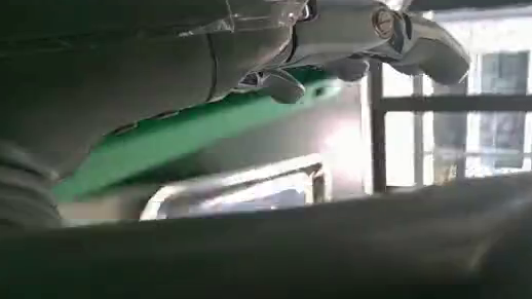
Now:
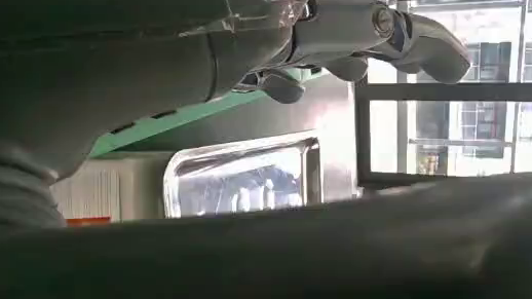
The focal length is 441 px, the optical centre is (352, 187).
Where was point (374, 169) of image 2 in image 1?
[389, 182]
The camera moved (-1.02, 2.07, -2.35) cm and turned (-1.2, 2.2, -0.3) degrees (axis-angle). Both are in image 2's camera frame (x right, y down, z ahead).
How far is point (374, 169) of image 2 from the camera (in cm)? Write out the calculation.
Same point in image 1: (389, 182)
Lens distortion: small
Without the rotation = (389, 182) rotated by (1.2, -2.2, 0.3) degrees = (372, 173)
Shift in y = 173 - 169 = 4 px, too small to triangulate
Estimated depth: about 308.3 cm
